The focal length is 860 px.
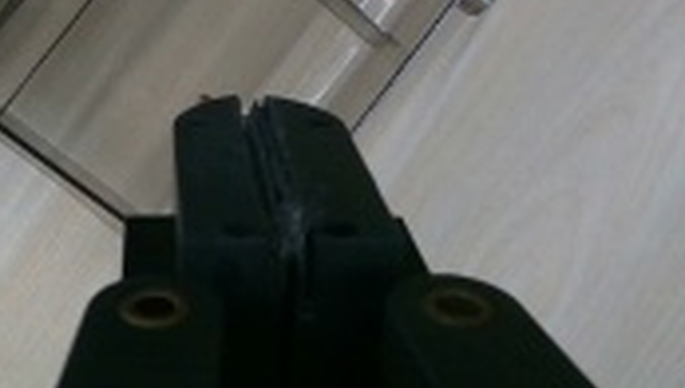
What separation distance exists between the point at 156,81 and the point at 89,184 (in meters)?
0.035

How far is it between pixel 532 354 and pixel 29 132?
19.3cm

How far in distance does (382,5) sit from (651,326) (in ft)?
0.409

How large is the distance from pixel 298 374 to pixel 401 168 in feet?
0.582

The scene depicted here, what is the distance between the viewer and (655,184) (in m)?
0.276

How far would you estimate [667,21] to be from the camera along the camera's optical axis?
0.272m

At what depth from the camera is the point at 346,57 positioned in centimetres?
25.1

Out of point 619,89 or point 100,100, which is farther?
point 619,89

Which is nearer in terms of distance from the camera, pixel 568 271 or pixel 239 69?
pixel 239 69

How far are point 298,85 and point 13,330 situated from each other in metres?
0.107

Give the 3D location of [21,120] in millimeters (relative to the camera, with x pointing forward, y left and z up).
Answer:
(231, 90, 20)

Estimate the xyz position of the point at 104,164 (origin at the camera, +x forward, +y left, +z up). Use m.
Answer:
(0.237, 0.067, 0.008)

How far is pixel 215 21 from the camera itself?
24.1 cm

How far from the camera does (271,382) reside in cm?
8.5

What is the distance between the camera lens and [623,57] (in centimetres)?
27.0

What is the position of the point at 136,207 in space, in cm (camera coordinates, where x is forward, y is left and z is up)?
(24.0, 5.9, -0.4)

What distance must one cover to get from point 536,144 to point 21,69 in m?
0.151

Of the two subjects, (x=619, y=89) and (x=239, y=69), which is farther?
(x=619, y=89)

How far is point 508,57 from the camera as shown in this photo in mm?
262

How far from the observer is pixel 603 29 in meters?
0.268

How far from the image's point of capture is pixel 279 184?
0.307 feet
